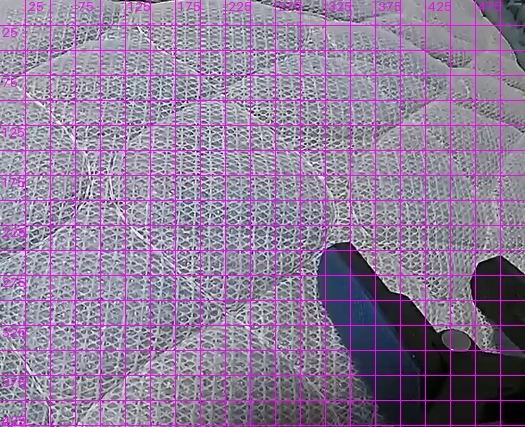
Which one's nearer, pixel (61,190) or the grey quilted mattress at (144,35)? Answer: Pixel (61,190).
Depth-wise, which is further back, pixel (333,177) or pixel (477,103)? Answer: Pixel (477,103).
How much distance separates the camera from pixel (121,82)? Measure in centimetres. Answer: 12.8 cm.
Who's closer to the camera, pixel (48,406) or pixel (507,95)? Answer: Pixel (48,406).
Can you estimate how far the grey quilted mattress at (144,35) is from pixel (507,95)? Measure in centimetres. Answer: 18.0 cm.
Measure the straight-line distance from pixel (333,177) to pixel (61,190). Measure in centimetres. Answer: 7.8 cm.
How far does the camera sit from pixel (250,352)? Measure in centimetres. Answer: 10.1 cm.
